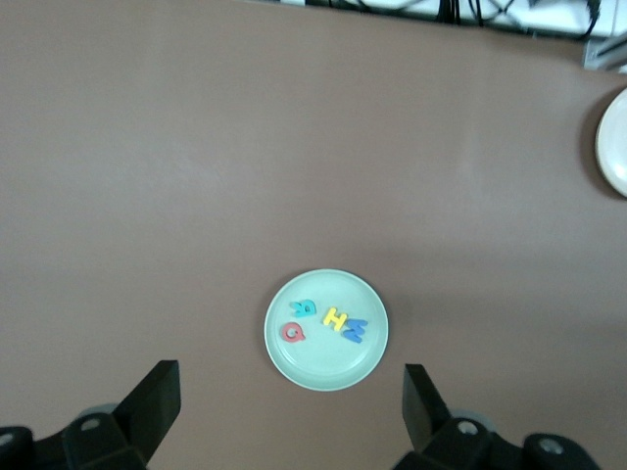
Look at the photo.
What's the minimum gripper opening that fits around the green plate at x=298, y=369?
20.0 centimetres
